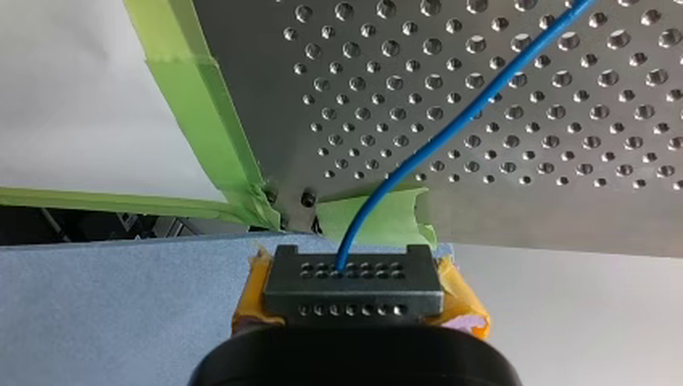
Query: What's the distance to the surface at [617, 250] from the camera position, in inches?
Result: That's 13 in.
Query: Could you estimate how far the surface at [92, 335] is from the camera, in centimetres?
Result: 48 cm, roughly.
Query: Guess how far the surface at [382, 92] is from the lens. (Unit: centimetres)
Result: It's 26 cm away.
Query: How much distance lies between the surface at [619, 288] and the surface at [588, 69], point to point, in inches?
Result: I'd say 18 in.
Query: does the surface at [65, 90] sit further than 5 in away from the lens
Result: yes
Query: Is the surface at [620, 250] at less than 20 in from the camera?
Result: yes
